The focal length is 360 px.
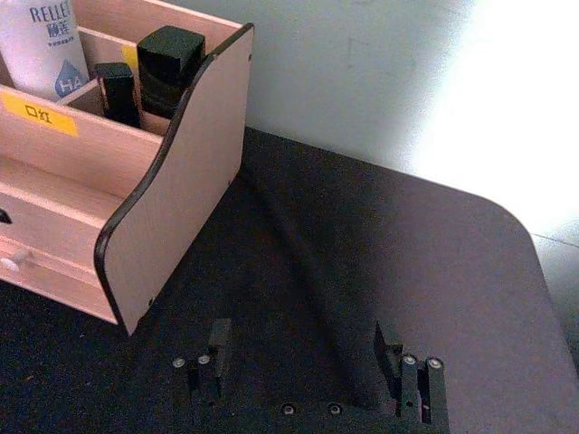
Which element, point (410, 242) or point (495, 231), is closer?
point (410, 242)

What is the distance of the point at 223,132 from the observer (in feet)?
0.895

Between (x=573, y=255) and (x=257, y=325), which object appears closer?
(x=257, y=325)

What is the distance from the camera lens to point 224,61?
0.749 ft

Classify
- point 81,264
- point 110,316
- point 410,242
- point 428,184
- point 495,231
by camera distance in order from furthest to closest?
point 428,184 > point 495,231 > point 410,242 > point 110,316 > point 81,264

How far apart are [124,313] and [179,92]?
5.20 inches

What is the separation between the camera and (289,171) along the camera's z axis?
0.367 m

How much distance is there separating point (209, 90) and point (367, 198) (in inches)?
7.83

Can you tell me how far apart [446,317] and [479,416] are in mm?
70

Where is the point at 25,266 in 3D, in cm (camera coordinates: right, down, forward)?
(-17.7, 3.3, 23.8)

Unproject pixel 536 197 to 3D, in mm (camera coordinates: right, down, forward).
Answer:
(292, -23, 413)

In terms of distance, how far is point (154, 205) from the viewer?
0.198 meters

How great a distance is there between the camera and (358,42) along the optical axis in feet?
1.101

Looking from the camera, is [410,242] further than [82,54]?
Yes

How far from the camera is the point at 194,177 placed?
0.245 m

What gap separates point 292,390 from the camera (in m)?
0.224

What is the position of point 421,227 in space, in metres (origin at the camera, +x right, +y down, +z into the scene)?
(0.130, 0.010, 0.345)

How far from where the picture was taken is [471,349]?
265mm

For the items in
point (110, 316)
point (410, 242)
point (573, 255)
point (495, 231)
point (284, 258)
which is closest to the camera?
point (110, 316)

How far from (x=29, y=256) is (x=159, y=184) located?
114mm

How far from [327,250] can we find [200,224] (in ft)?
0.354

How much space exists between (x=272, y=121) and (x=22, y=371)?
1.068ft

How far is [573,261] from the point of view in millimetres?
469
